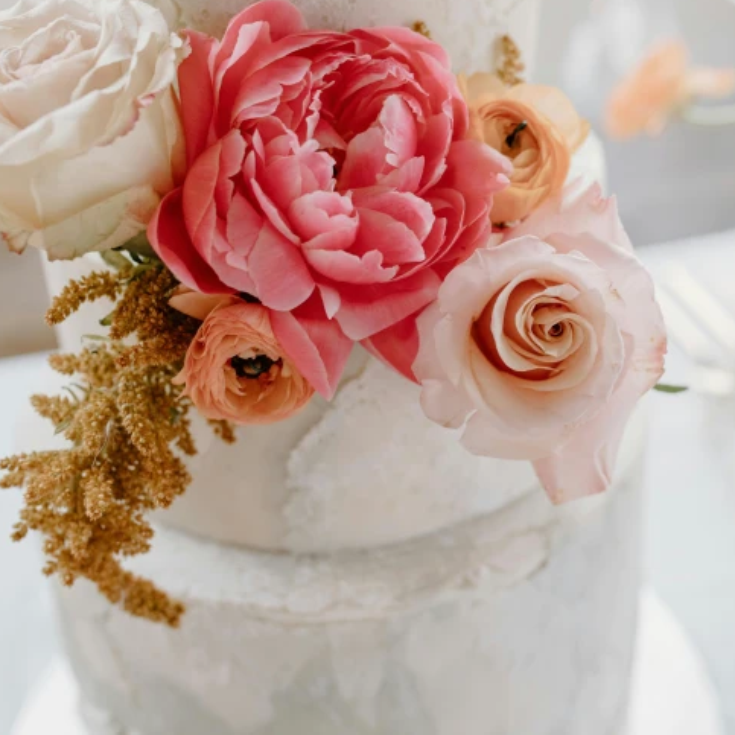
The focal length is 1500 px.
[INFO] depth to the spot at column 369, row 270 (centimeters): 36.7
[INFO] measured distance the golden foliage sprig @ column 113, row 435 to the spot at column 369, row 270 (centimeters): 8.4
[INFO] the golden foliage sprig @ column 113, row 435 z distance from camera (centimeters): 39.0
